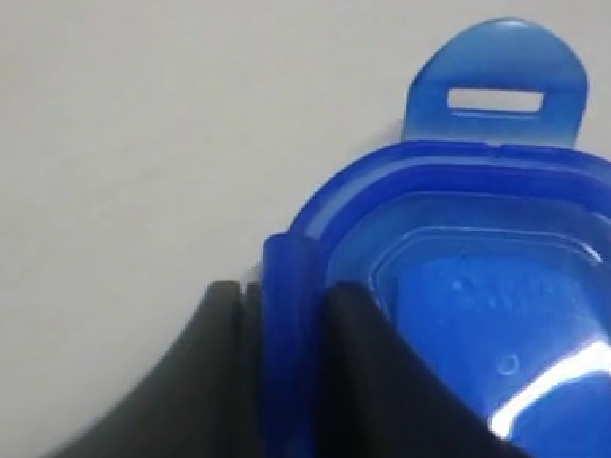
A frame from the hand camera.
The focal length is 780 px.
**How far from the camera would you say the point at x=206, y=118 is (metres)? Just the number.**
0.152

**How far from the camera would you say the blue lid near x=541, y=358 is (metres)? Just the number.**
0.141

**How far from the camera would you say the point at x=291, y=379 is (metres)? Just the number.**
0.122

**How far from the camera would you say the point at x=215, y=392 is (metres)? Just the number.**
0.087

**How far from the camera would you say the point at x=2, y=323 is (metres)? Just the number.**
0.131

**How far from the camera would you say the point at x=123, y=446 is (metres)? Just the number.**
0.074

